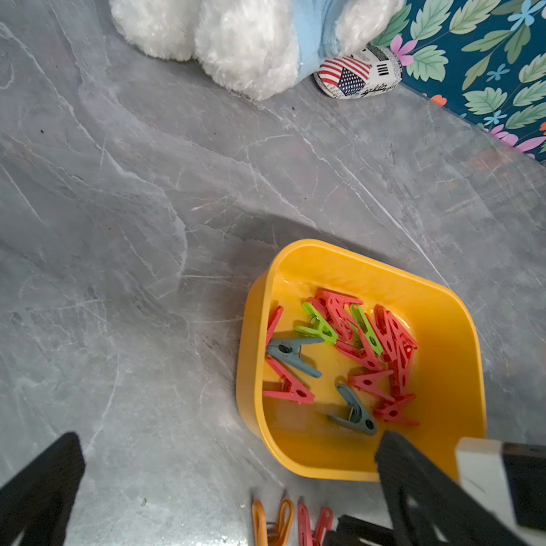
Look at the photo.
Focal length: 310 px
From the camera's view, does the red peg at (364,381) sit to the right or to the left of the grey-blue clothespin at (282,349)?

right

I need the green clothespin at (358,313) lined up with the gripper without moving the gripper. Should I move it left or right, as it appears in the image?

left

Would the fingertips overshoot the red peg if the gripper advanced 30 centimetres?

yes

